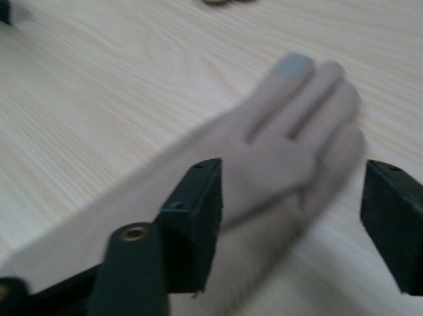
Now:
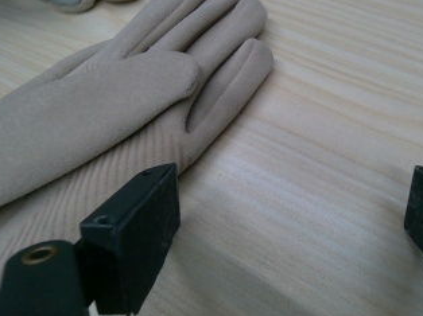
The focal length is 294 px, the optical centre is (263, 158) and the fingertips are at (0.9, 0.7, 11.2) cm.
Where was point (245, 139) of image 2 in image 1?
[339, 211]
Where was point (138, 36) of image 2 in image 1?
[257, 117]
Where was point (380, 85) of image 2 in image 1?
out of view
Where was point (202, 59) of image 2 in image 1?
[311, 145]
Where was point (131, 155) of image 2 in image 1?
[258, 227]
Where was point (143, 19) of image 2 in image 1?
[260, 101]
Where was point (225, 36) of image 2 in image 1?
[328, 122]
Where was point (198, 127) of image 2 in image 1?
[309, 205]
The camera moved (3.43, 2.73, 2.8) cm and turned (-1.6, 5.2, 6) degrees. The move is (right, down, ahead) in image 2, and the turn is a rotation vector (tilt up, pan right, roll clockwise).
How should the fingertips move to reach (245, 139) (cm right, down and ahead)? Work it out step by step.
In image 1: (339, 211)
Lens distortion: small
Without the rotation = (339, 211) rotated by (1.6, -5.2, -6) degrees = (315, 195)
Disparity in x = 315 - 245 = 70 px
Pixels from centre = 315 - 263 = 52 px
Depth = (focal length · move right - pixels from centre · move ahead) / disparity = (294 · 3.43 - 52 · 2.8) / 70 = (1008.42 - 145.6) / 70 = 862.82 / 70 = 12.3 cm
Right of the camera = (x - centre x) · depth / focal length = (245 - 263) · 12.3 / 294 = -0.8 cm
Down from the camera = (y - centre y) · depth / focal length = (139 - 158) · 12.3 / 294 = -0.8 cm
From the fingertips = (right, down, depth) - fingertips = (-0.8, -0.8, 12.3) - (0.9, 0.7, 11.2) = (-1.7, -1.5, 1.1) cm
Between the fingers? maybe
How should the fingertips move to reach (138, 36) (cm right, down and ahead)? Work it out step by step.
In image 1: (257, 117)
Lens distortion: small
Without the rotation = (257, 117) rotated by (1.6, -5.2, -6) degrees = (225, 111)
Disparity in x = 225 - 138 = 87 px
Pixels from centre = 225 - 263 = -38 px
Depth = (focal length · move right - pixels from centre · move ahead) / disparity = (294 · 3.43 - (-38) · 2.8) / 87 = (1008.42 - (-106.4)) / 87 = 1114.82 / 87 = 12.8 cm
Right of the camera = (x - centre x) · depth / focal length = (138 - 263) · 12.8 / 294 = -5.4 cm
Down from the camera = (y - centre y) · depth / focal length = (36 - 158) · 12.8 / 294 = -5.3 cm
From the fingertips = (right, down, depth) - fingertips = (-5.4, -5.3, 12.8) - (0.9, 0.7, 11.2) = (-6.3, -6.0, 1.6) cm
Between the fingers? no
